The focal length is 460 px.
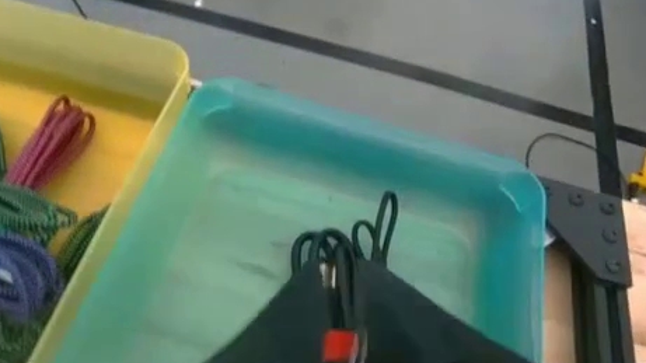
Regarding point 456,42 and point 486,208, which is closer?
point 486,208

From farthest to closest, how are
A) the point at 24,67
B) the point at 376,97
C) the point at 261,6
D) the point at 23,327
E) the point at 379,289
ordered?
the point at 261,6, the point at 376,97, the point at 24,67, the point at 23,327, the point at 379,289

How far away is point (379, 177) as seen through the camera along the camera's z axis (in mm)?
277

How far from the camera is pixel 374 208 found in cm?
28.4

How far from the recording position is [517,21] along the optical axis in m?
1.900

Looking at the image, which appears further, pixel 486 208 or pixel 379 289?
pixel 486 208

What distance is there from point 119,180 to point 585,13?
2.235 metres

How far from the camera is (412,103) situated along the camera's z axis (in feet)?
5.163

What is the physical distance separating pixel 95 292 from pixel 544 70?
1892 millimetres

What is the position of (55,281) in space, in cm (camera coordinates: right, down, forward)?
(-10.8, 4.0, 17.6)

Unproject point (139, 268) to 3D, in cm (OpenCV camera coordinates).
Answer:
(-9.2, 4.4, 22.1)

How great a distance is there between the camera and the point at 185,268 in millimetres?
249

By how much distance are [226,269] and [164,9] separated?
5.295ft

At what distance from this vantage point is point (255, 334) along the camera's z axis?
67 millimetres

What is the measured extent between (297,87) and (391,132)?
131.5cm

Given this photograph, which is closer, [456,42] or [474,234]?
[474,234]

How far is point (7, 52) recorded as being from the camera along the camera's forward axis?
0.908 ft

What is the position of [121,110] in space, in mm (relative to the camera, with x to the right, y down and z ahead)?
(-133, -47, 294)

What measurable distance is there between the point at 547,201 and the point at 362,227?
118 mm

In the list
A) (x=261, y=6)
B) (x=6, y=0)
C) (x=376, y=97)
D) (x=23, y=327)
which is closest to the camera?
(x=23, y=327)

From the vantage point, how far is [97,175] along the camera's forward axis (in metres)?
0.271

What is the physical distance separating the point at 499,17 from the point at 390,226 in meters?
1.888

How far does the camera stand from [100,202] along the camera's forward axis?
0.861 ft
